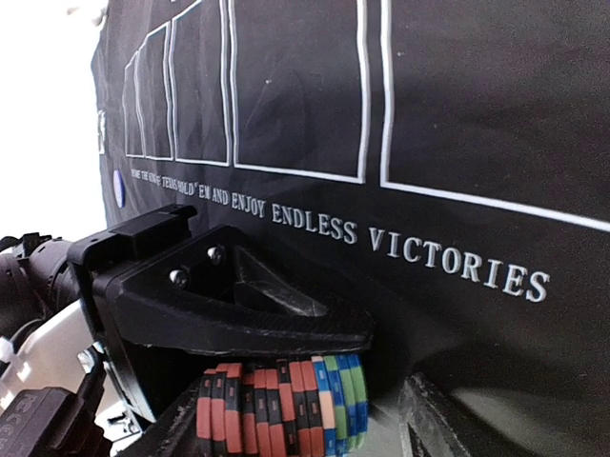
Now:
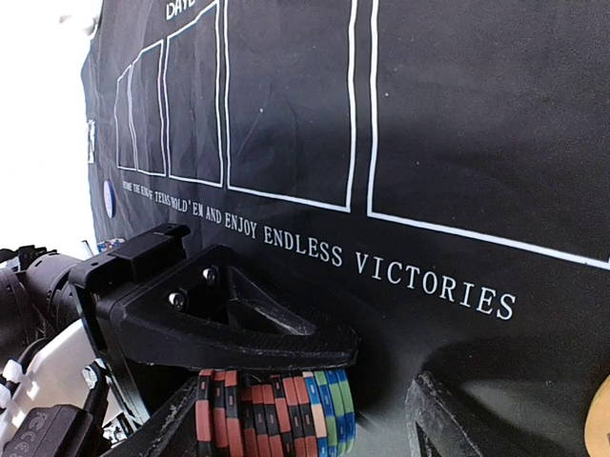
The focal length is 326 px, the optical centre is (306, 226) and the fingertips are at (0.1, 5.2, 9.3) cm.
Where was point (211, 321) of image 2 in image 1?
[213, 299]
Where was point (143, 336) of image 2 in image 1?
[140, 314]
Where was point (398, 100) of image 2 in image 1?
[412, 59]
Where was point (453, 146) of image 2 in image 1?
[472, 105]
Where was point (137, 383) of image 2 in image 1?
[135, 368]
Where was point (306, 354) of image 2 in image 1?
[316, 336]
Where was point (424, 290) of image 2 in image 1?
[444, 269]
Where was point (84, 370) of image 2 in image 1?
[80, 354]
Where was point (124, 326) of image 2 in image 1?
[120, 302]
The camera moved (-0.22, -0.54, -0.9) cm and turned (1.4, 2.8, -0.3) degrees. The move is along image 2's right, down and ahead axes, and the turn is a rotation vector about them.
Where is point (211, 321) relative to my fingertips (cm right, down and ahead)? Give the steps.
In image 1: (213, 299)
Lens distortion: small
Without the rotation = (213, 299) rotated by (-1.4, -2.8, 0.3) degrees = (194, 308)
Shift in x = 194 − 211 = -17 px
Pixels from centre = 194 − 306 = -112 px
Depth = (focal length × move right − pixels from centre × move ahead) / shift = (326 × (-0.22) − (-112) × (-0.9)) / (-17) = (-71.72 − 100.8) / (-17) = -172.52 / (-17) = 10.1 cm
Right of the camera ≈ -3.2 cm
Down from the camera ≈ 3.1 cm
From the fingertips = (right, down, depth) − fingertips = (-3.2, 3.1, 10.1) − (0.1, 5.2, 9.3) = (-3.3, -2.1, 0.8) cm
Would the fingertips close on that exact spot? no
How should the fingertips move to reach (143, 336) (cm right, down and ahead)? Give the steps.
In image 1: (140, 314)
Lens distortion: large, but it has little effect on this depth
Without the rotation = (140, 314) rotated by (-1.4, -2.8, 0.3) degrees = (118, 324)
Shift in x = 118 − 143 = -25 px
Pixels from centre = 118 − 306 = -188 px
Depth = (focal length × move right − pixels from centre × move ahead) / shift = (326 × (-0.22) − (-188) × (-0.9)) / (-25) = (-71.72 − 169.2) / (-25) = -240.92 / (-25) = 9.6 cm
Right of the camera ≈ -5.5 cm
Down from the camera ≈ 3.7 cm
From the fingertips = (right, down, depth) − fingertips = (-5.5, 3.7, 9.6) − (0.1, 5.2, 9.3) = (-5.6, -1.5, 0.3) cm
Would the fingertips close on that exact spot? no
